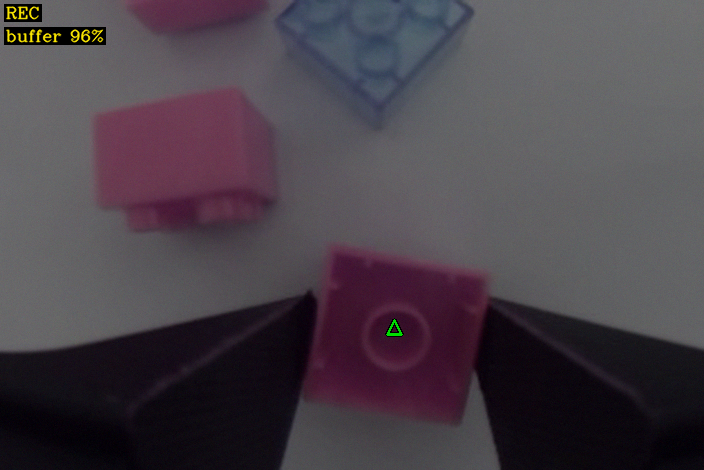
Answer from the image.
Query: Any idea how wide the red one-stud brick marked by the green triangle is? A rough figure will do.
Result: 30mm
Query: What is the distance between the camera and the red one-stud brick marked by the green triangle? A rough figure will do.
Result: 91mm
